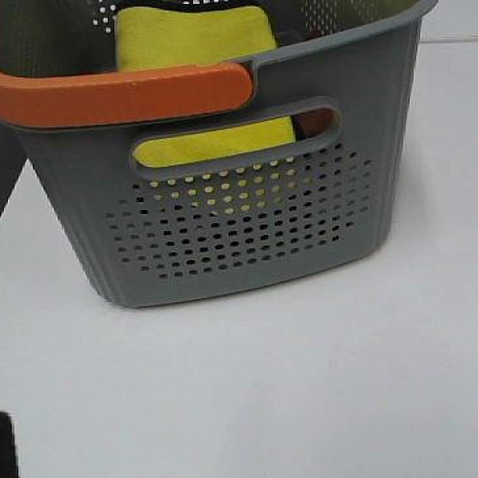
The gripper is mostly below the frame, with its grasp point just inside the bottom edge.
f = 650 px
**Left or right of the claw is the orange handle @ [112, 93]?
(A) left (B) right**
A

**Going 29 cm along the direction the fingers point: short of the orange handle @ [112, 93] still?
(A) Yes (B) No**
B

